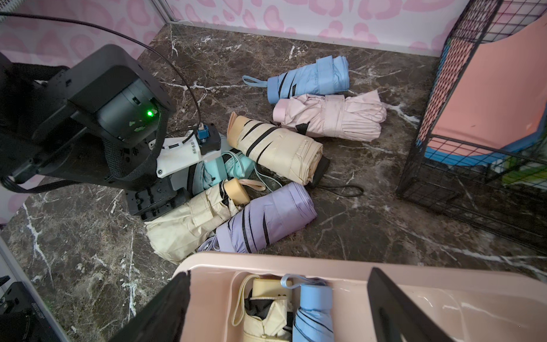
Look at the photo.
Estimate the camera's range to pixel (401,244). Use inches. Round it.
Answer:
around 11 in
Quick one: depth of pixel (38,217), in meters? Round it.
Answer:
around 0.46 m
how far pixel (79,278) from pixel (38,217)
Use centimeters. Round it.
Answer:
around 22 cm
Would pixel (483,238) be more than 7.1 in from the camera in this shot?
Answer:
yes
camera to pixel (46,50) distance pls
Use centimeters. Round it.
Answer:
around 47 cm
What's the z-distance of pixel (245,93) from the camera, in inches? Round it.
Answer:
around 18 in
